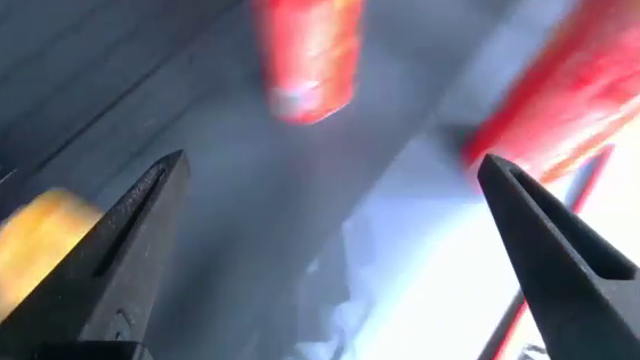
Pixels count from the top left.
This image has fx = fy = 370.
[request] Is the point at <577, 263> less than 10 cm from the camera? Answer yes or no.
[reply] yes
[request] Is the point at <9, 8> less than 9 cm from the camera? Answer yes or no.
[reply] no
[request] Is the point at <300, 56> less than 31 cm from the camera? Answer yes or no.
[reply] yes
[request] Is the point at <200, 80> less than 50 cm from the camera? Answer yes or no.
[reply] yes
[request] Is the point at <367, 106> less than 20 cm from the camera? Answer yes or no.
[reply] no
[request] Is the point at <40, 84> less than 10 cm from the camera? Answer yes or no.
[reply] no
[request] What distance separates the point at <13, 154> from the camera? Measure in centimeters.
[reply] About 21.2 cm.
